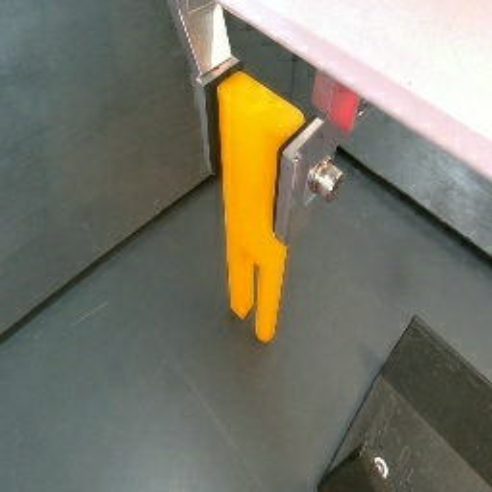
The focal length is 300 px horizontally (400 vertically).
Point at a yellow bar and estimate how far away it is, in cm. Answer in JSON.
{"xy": [256, 122], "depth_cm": 12.0}
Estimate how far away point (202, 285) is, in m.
0.256
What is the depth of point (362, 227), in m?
0.296
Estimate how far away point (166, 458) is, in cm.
19.2
